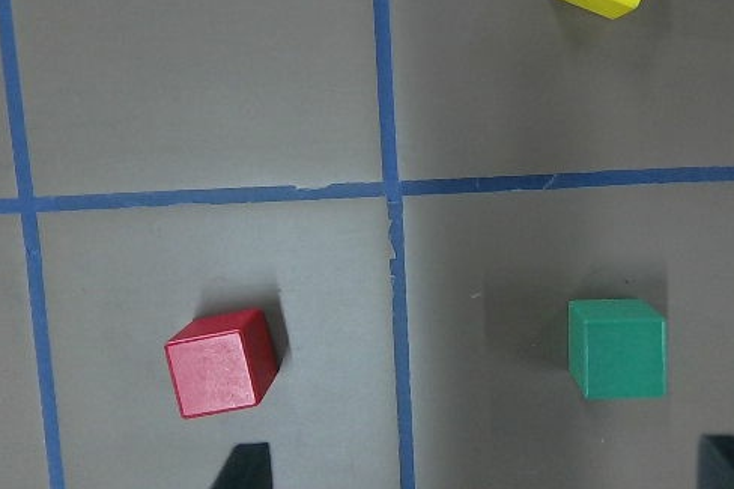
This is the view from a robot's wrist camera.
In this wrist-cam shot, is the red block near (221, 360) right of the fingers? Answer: nope
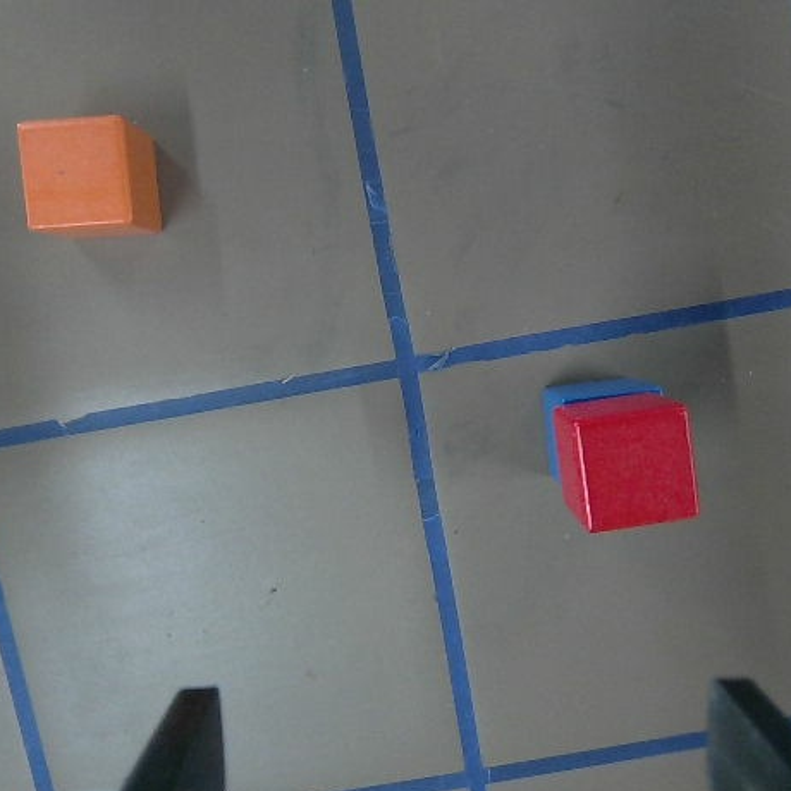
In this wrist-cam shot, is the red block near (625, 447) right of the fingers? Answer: yep
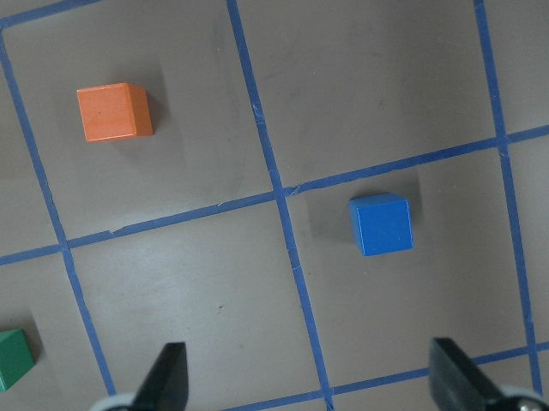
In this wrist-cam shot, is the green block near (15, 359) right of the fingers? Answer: nope
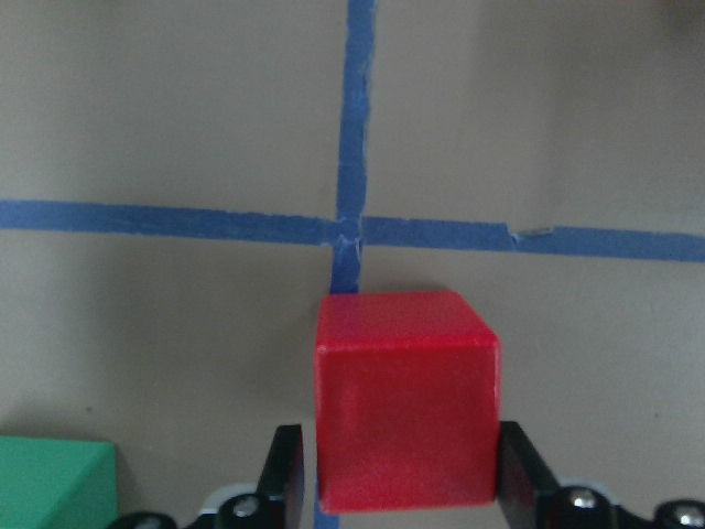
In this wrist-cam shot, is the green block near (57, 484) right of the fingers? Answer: nope
